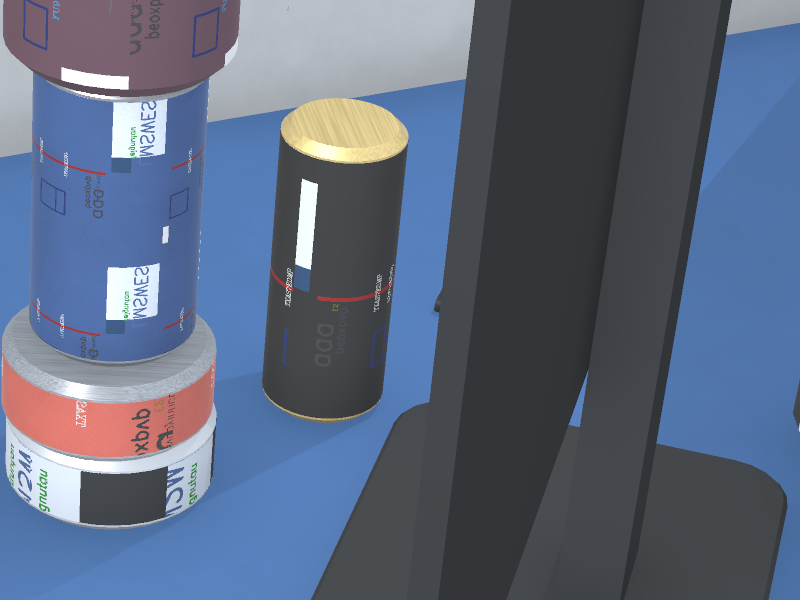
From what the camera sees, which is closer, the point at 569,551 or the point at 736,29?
the point at 569,551

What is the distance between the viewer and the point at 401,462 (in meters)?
1.047

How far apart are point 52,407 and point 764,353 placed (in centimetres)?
36.2

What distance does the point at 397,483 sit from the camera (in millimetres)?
1034

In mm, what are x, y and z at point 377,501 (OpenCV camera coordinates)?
(-9, 82, 1021)

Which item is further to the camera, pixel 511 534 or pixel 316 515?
pixel 316 515

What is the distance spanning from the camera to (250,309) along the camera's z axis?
1161 millimetres

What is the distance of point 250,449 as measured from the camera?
3.487 ft

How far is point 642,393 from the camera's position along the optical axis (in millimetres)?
907

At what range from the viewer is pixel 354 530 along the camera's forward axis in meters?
1.003

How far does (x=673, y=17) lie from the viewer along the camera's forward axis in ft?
2.735

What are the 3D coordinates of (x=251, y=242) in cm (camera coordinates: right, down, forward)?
(-7.2, -2.8, 121.4)

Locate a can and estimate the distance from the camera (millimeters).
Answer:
(115,221), 941 millimeters

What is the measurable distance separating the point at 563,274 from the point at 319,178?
266mm

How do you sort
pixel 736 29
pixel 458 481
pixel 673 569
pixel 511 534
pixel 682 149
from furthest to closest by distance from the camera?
pixel 736 29 > pixel 673 569 > pixel 682 149 > pixel 511 534 > pixel 458 481

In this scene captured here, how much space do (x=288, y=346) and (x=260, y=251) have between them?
5.84 inches

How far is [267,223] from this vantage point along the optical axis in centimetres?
123.2

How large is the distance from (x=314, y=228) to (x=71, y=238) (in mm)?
123
